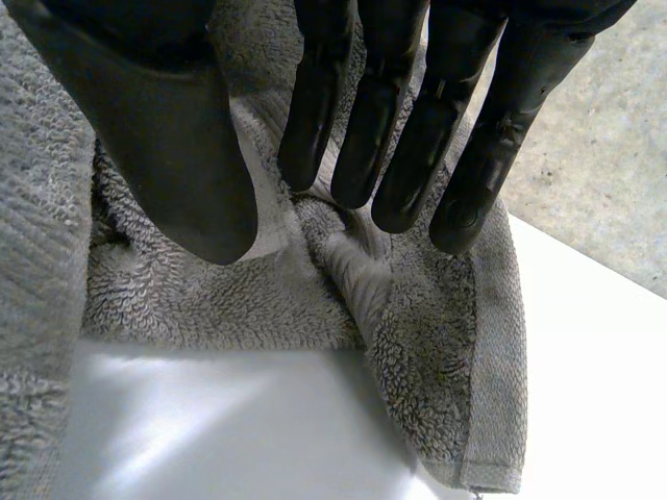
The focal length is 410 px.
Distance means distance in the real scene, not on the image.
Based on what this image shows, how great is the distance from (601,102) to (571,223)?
16.7 centimetres

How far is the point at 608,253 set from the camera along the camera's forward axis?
0.573m

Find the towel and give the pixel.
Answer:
(438, 345)

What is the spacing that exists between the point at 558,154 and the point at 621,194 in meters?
0.098

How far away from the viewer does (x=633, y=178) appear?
54.3 centimetres

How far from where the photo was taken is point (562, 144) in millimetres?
581

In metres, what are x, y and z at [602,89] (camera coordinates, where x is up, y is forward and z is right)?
(0.211, 0.544, 0.365)

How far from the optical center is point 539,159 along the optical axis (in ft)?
1.967

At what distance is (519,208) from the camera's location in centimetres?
62.5

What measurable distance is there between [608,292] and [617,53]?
314mm

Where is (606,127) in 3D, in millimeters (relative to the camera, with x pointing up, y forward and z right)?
(161, 550, 374)

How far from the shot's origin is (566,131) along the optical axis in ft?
1.886

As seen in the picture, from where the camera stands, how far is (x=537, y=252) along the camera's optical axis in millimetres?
508

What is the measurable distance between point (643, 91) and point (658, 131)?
0.182 feet

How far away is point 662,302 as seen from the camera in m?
0.515
